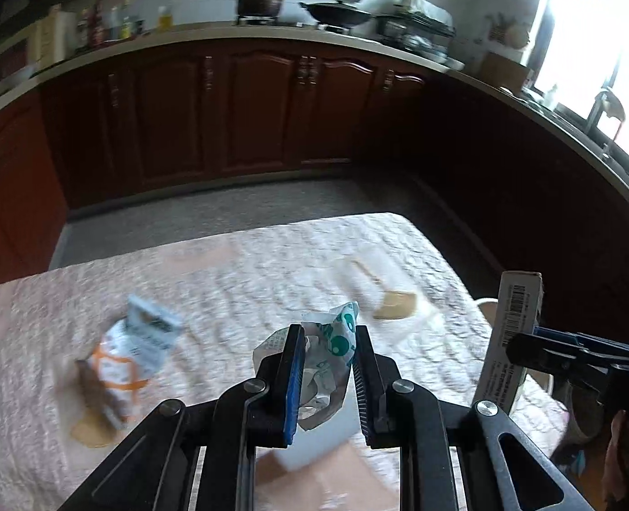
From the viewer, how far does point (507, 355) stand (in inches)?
4.84

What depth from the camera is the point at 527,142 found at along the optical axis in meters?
0.936

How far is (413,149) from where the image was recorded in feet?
5.396

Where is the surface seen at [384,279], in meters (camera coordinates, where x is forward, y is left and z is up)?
(0.372, -0.095, -0.032)

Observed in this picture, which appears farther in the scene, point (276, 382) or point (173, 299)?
point (173, 299)

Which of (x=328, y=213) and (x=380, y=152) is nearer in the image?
(x=328, y=213)

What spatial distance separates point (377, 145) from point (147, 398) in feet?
5.323

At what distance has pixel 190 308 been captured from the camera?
0.297 metres

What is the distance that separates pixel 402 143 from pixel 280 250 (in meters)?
1.505

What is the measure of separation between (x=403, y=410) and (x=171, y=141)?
1.317 m

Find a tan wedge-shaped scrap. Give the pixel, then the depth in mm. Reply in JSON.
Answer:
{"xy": [394, 305], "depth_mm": 343}

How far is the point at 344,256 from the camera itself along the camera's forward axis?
15.43 inches

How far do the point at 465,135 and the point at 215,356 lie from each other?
5.165 ft

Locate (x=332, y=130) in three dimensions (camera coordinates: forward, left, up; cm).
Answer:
(135.0, -8.8, 65.0)

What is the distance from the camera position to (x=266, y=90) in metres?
1.067

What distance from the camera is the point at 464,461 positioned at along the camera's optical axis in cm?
5.4

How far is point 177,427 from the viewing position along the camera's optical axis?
0.204 feet

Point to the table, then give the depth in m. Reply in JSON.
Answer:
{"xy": [241, 271], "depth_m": 0.347}

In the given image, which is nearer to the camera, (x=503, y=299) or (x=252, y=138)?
(x=503, y=299)
